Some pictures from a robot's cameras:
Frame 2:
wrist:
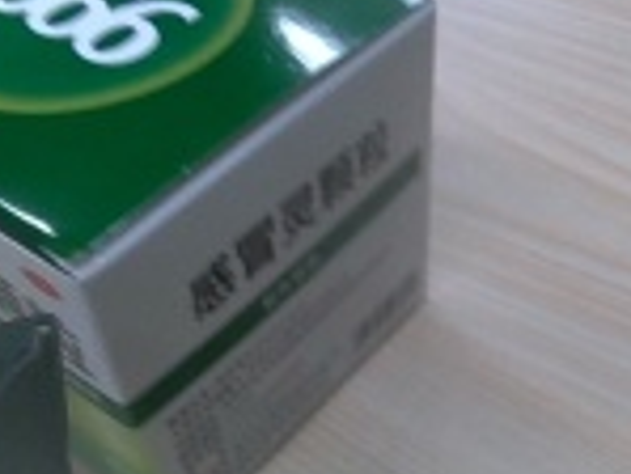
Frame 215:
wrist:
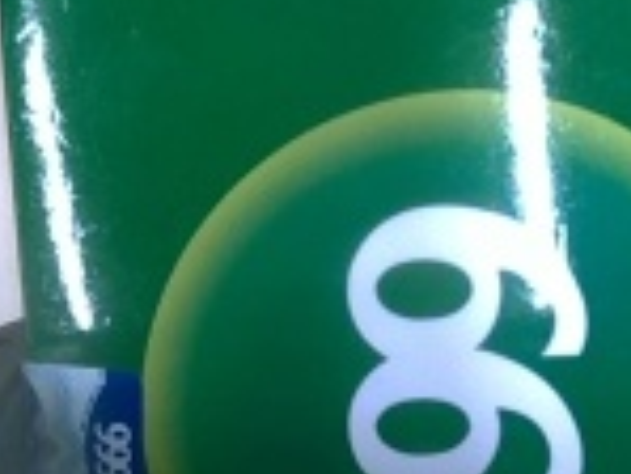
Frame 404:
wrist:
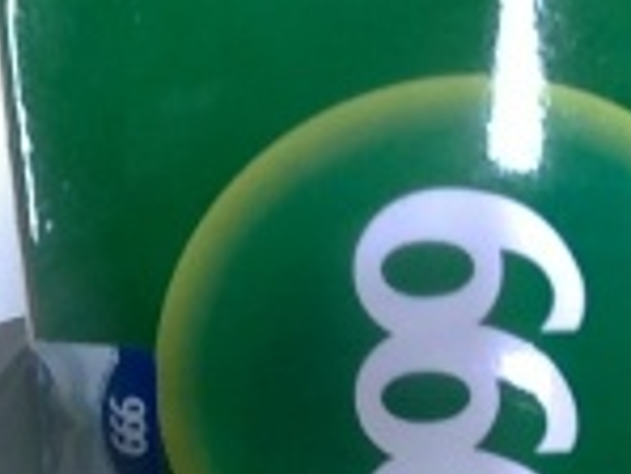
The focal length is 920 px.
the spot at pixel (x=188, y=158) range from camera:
7.8 cm
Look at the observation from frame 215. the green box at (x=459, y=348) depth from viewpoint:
7.8 cm
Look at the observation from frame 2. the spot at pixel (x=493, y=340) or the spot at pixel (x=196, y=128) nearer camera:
the spot at pixel (x=196, y=128)
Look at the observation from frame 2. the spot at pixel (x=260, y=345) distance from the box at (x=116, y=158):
4.4 cm
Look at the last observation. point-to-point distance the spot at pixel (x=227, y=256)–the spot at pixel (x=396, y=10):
2.5 cm
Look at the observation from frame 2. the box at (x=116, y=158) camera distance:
12.7 cm
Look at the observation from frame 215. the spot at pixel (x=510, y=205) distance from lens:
7.6 cm
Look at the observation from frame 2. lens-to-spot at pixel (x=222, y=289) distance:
13.9 cm
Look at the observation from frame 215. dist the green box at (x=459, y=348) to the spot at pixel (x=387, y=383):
0.7 cm
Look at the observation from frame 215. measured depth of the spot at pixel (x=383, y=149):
7.7 cm
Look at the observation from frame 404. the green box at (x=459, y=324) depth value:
7.9 cm
